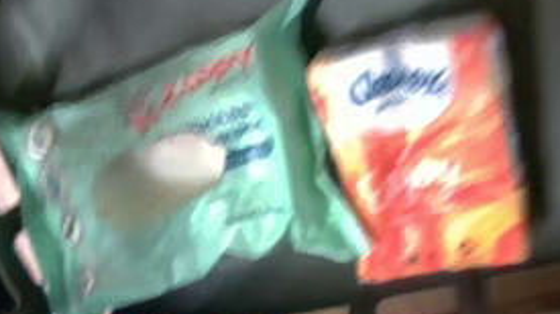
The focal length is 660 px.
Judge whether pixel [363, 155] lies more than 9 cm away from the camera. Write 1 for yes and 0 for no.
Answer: 1
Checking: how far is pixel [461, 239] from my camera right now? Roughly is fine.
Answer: ~20 cm.
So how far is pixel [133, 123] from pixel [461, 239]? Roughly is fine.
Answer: ~11 cm.
